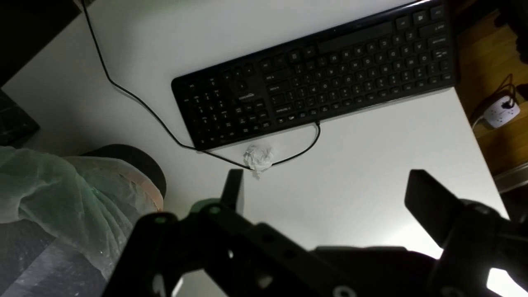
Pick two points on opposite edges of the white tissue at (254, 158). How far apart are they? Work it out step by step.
Real size ≈ 5.4 cm
Edges: (244, 157), (272, 162)
Apparent size = sqrt((272 - 244)^2 + (162 - 157)^2) = 28 px
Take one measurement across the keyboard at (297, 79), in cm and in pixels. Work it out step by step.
Real size ≈ 44.5 cm
Edges: (180, 110), (453, 39)
Apparent size = sqrt((453 - 180)^2 + (110 - 39)^2) = 282 px
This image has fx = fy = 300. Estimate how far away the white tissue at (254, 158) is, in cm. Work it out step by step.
Depth = focal length * real size / apparent size = 300 * 5.4 / 28 = 57.9 cm
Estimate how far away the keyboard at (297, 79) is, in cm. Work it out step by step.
Depth = focal length * real size / apparent size = 300 * 44.5 / 282 = 47.3 cm
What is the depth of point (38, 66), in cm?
54.4
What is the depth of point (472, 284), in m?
0.071
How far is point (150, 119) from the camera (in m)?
0.566
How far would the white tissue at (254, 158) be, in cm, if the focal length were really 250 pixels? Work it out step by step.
Depth = focal length * real size / apparent size = 250 * 5.4 / 28 = 48.2 cm
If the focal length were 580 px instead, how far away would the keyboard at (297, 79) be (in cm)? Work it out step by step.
Depth = focal length * real size / apparent size = 580 * 44.5 / 282 = 91.5 cm
